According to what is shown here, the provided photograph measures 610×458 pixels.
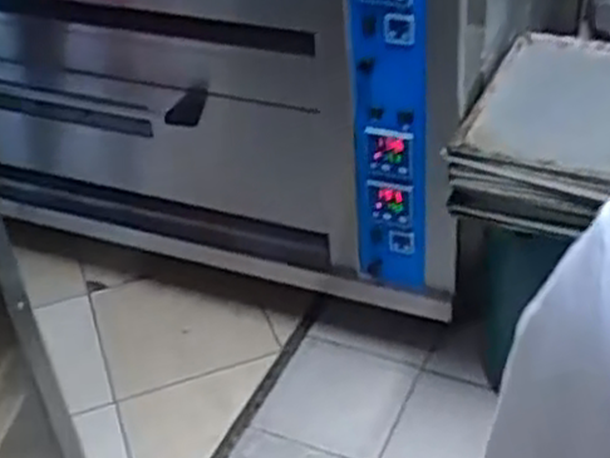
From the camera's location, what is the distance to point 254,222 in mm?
2030

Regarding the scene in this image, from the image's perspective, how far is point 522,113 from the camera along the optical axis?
1615 mm

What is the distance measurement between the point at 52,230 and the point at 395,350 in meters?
0.932

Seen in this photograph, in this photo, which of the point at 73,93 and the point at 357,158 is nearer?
the point at 357,158

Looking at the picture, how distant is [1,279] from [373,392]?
1016 millimetres

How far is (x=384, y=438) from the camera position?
1880mm

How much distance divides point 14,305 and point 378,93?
0.778 m

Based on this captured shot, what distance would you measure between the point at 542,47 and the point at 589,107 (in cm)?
24.6

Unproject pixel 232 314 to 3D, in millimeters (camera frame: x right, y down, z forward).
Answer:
(-182, 216, 2264)

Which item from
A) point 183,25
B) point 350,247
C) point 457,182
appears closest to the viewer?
point 457,182

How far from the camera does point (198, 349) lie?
2.159 m

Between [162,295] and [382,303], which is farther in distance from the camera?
[162,295]

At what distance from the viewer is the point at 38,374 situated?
51.23 inches

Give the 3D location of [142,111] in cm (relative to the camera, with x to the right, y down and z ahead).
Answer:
(-36.6, -26.6, 201.0)

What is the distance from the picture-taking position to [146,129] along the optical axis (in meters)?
2.040

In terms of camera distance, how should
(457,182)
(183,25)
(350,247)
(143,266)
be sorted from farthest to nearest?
1. (143,266)
2. (350,247)
3. (183,25)
4. (457,182)

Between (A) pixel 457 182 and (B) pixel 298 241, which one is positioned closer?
(A) pixel 457 182

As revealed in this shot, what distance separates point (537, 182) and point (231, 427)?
873 mm

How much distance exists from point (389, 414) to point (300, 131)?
0.635 metres

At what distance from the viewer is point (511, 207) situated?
1.528 m

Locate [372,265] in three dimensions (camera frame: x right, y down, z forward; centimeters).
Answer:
(14.6, 7.9, 193.3)

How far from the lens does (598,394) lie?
0.274m

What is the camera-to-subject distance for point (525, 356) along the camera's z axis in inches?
12.49
